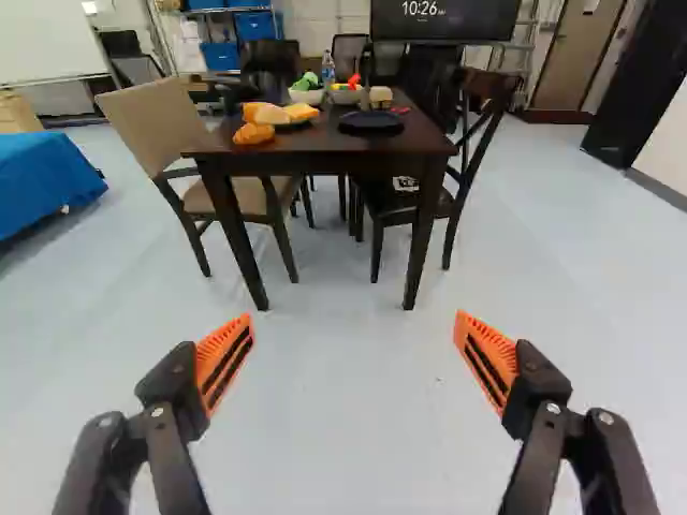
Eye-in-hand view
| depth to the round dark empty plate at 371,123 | 34 inches. |
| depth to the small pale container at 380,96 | 43 inches. |
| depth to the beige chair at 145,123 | 35 inches. |
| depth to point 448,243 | 49 inches. |
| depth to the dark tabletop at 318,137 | 32 inches. |
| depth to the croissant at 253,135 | 29 inches. |
